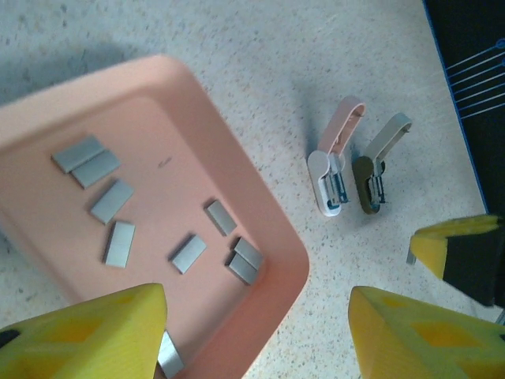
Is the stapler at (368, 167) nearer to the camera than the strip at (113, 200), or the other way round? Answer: strip
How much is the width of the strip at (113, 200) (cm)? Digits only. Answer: 1.3
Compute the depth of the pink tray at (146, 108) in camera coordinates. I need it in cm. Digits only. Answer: 21.8
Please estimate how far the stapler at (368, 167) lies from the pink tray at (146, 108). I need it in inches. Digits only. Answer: 9.4
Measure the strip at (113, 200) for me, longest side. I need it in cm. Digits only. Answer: 2.7
